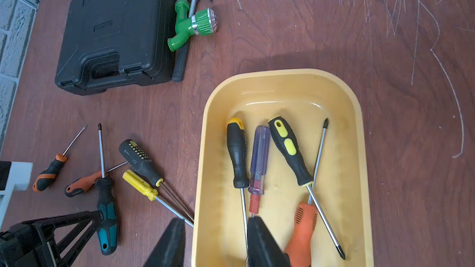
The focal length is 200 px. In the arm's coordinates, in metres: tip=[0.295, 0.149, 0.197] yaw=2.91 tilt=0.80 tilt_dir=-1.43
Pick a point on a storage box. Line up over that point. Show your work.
Storage box: at (358, 111)
Spot straight below the gripper: (267, 194)
Error right in the picture ≈ 0.097 m
Error up in the picture ≈ 0.078 m
Picture right, in the arm's axes = (cos(yaw), sin(yaw)) = (cos(2.91), sin(2.91)) = (-0.973, 0.230)
Picture up, in the arm's axes = (-sin(yaw), cos(yaw)) = (-0.230, -0.973)
Move = error right * picture right + error up * picture up = 0.097 * (-0.973, 0.230) + 0.078 * (-0.230, -0.973) = (-0.112, -0.054) m
New position = tip + move = (0.295, 0.149) + (-0.112, -0.054) = (0.183, 0.095) m
Length of the move = sqrt((-0.112)^2 + (-0.054)^2) = 0.124 m
Lined up already (within 0.02 m)? 0.124 >= 0.02, so no
